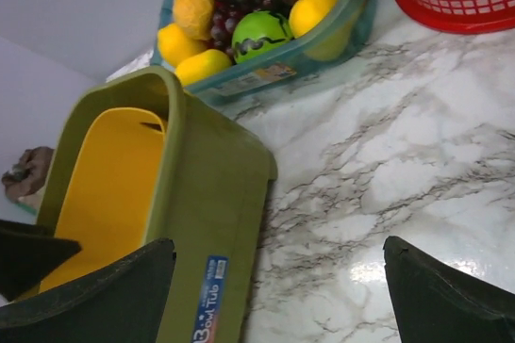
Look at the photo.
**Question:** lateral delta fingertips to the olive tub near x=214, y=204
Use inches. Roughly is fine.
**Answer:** left: 3 in

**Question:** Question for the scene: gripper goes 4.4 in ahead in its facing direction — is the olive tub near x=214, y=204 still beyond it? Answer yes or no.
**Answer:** yes

